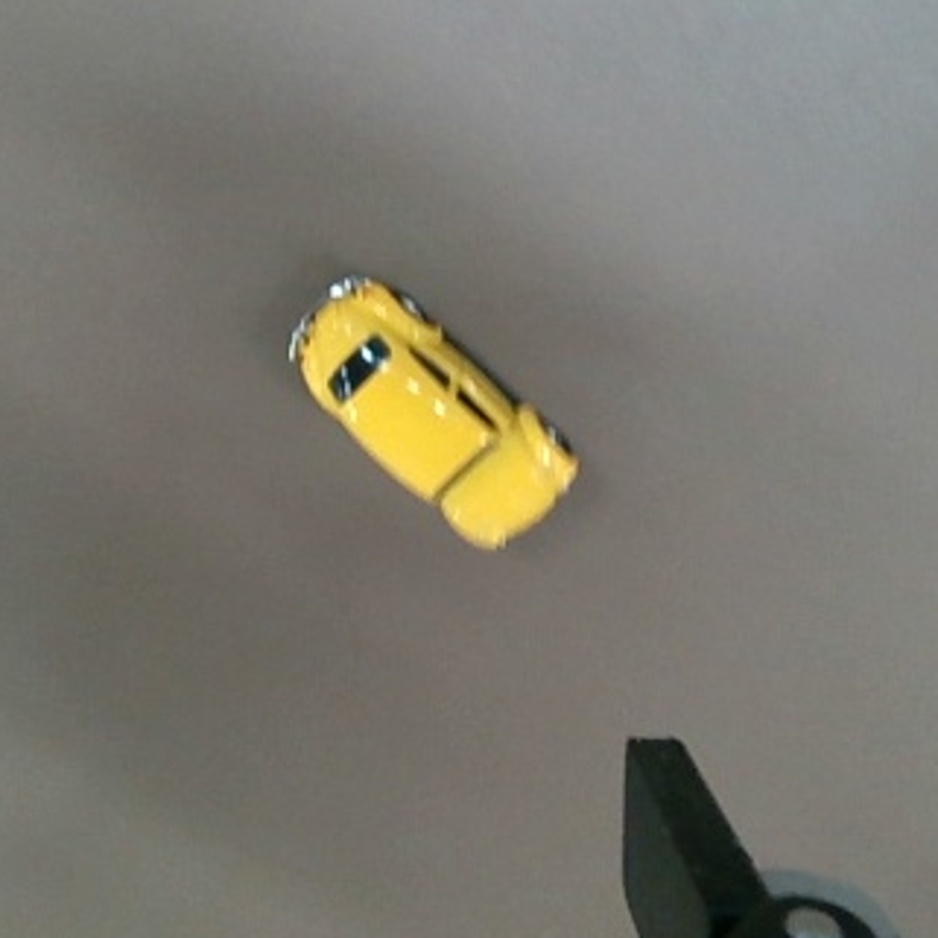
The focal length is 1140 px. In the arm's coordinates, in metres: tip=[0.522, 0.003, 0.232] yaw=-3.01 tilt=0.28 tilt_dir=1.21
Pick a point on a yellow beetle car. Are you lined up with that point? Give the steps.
Yellow beetle car: pixel (378, 363)
Where the gripper would land: (429, 283)
Gap right in the picture: about -0.014 m
Gap up in the picture: about -0.017 m
Picture right, in the arm's axes = (cos(yaw), sin(yaw)) = (cos(-3.01), sin(-3.01)) = (-0.991, -0.131)
Picture up, in the arm's axes = (-sin(yaw), cos(yaw)) = (0.131, -0.991)
Move = gap right * picture right + gap up * picture up = -0.014 * (-0.991, -0.131) + (-0.017) * (0.131, -0.991) = (0.012, 0.019) m
New position = tip + move = (0.522, 0.003) + (0.012, 0.019) = (0.534, 0.022) m
Length of the move = sqrt(0.012^2 + 0.019^2) = 0.022 m
Lined up (within 0.02 m)? 0.022 >= 0.02, so no
